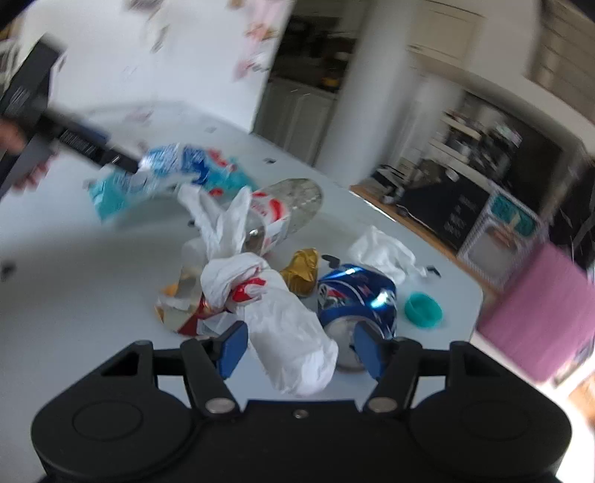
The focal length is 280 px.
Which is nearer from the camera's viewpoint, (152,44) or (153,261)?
(153,261)

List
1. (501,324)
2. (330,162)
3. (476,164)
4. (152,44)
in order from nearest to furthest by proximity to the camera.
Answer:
(152,44) < (501,324) < (476,164) < (330,162)

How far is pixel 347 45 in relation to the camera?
6.711ft

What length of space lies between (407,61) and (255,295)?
7.578 ft

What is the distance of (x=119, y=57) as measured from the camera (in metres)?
0.626

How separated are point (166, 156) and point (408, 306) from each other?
365 millimetres

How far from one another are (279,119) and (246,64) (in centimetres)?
167.5

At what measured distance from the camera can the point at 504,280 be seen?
61.51 inches

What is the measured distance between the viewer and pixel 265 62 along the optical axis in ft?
3.437

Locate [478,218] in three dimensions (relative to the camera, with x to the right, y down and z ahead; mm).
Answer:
(1210, -272, 1630)

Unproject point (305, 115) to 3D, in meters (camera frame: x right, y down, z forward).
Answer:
(0.019, -1.351, 2.375)

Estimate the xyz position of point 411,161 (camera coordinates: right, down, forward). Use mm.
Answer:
(989, -890, 2296)

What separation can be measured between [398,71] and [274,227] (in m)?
2.103

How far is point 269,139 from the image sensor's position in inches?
108.56

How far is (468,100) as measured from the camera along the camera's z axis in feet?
5.636

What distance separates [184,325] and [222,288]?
74mm

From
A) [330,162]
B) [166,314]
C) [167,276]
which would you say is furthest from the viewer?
[330,162]

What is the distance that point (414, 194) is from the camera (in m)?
1.993

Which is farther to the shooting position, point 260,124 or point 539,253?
point 260,124

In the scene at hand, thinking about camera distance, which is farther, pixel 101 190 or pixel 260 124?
pixel 260 124

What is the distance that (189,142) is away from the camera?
0.573m

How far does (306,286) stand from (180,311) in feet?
0.435

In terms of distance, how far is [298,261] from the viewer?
297 millimetres
